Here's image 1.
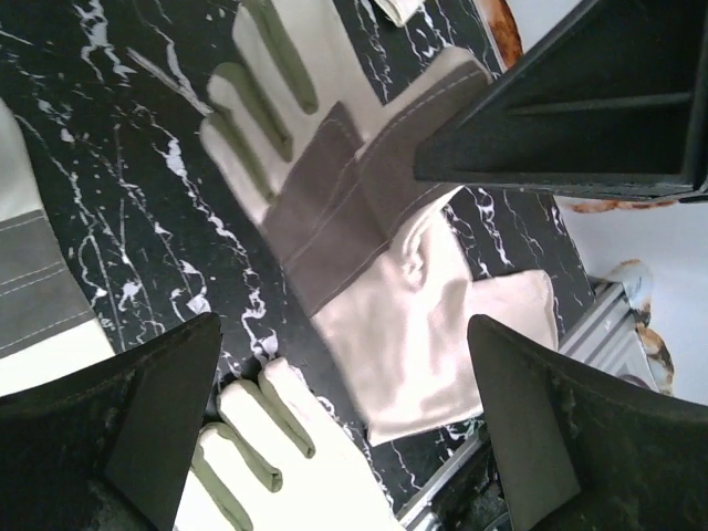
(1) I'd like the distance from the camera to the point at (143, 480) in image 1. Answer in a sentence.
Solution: From the lens, the point at (143, 480) in image 1 is about 3.7 inches away.
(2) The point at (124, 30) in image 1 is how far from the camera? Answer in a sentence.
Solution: Measured from the camera, the point at (124, 30) in image 1 is 12.1 inches away.
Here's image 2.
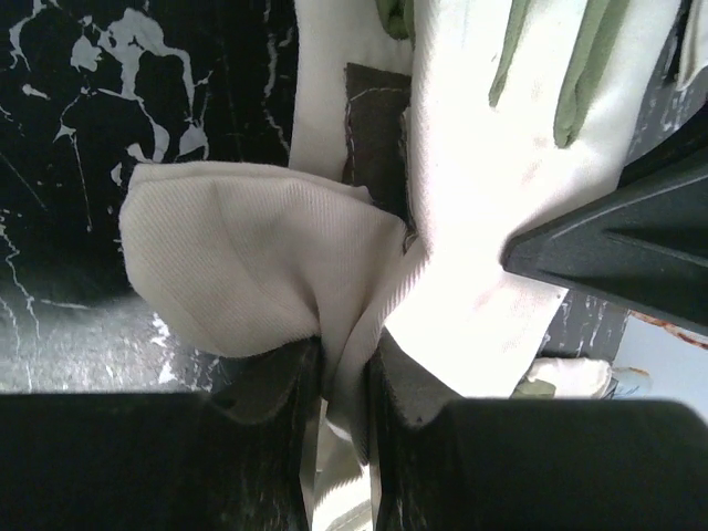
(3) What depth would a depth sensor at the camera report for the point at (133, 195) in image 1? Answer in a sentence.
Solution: The camera sees the point at (133, 195) in image 1 at a depth of 11.9 inches.
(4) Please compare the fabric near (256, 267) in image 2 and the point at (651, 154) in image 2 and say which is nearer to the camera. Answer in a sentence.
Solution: Comparing the fabric near (256, 267) in image 2 and the point at (651, 154) in image 2, the smaller distance from the camera belongs to the fabric near (256, 267) in image 2.
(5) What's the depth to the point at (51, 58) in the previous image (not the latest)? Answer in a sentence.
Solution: The estimated depth of the point at (51, 58) in the previous image (not the latest) from the camera is 11.2 inches.
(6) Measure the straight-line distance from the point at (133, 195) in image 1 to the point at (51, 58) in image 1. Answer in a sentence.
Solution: Measured point to point, the point at (133, 195) in image 1 and the point at (51, 58) in image 1 are 4.0 inches apart.
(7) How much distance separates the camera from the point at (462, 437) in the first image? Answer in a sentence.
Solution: Looking through the camera, the point at (462, 437) in the first image is about 17.2 inches away.
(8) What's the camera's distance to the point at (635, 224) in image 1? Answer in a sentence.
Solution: In camera coordinates, the point at (635, 224) in image 1 has a depth of 21.2 inches.
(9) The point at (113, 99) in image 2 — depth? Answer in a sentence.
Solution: The point at (113, 99) in image 2 is at a depth of 4.6 inches.
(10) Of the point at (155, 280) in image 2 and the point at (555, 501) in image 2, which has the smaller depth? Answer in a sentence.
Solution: Depth-wise, of the point at (155, 280) in image 2 and the point at (555, 501) in image 2, the nearer is the point at (555, 501) in image 2.
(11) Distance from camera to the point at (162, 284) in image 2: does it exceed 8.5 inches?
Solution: No
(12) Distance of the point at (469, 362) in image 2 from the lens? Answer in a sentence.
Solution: The distance from the camera to the point at (469, 362) in image 2 is 7.0 inches.
